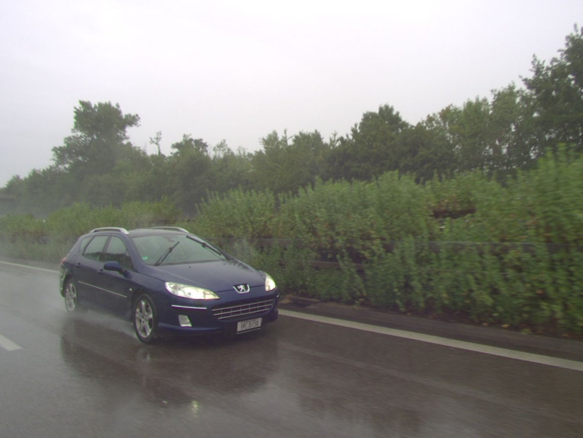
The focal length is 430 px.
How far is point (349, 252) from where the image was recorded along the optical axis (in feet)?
26.4

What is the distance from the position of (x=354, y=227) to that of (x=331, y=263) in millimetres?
879

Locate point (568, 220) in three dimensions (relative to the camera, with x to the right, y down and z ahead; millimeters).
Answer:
(3444, 22, 5106)

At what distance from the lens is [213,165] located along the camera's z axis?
59300 millimetres

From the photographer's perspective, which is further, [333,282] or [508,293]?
[333,282]

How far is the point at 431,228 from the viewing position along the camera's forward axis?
698 centimetres

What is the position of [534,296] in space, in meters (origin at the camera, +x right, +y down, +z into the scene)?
(3.24, 1.01, 5.52)

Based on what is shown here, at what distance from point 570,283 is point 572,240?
0.56 meters

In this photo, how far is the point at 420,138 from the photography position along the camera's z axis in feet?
104

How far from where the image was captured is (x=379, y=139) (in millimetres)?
34337

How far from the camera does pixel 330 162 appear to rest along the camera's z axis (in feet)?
122

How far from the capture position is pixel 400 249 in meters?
7.15

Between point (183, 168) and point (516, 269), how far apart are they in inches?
1894

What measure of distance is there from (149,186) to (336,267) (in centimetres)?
5889

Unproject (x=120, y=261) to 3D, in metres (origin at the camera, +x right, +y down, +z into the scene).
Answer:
(-2.84, 0.69, 7.38)

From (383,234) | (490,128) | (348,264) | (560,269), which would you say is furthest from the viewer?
(490,128)

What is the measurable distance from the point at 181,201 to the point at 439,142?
104 ft

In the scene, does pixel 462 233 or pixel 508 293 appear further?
pixel 462 233

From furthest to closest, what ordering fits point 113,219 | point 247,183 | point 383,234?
1. point 247,183
2. point 113,219
3. point 383,234

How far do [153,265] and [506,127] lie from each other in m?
28.0

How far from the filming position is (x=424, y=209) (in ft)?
23.6

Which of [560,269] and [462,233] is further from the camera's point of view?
[462,233]

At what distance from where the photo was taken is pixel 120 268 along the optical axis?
6963 millimetres
